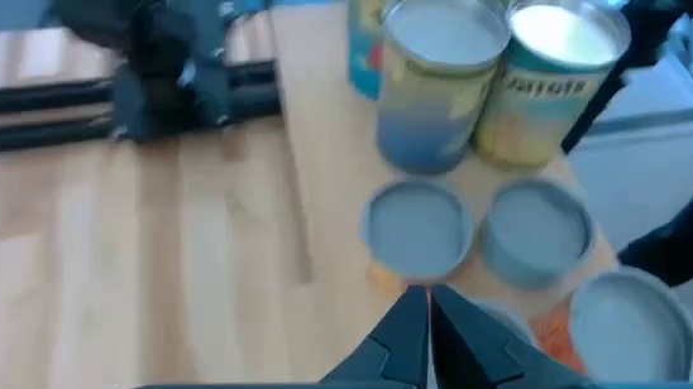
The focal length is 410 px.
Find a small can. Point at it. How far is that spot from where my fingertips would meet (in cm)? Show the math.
Where the fingertips would meet: pixel (427, 303), depth: about 11.0 cm
Small can: pixel (445, 35), depth: about 20.7 cm
Forward = object depth - fingertip depth = 20.7 - 11.0 = 9.7 cm
Right of the fingertips: about 1.8 cm
Down from the fingertips: about -11.9 cm
Total distance = sqrt(forward^2 + right^2 + down^2) = sqrt(9.7^2 + 1.8^2 + (-11.9)^2) = 15.5 cm
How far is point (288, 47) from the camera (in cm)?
32.9
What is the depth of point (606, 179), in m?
1.491
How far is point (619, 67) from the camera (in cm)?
54.1
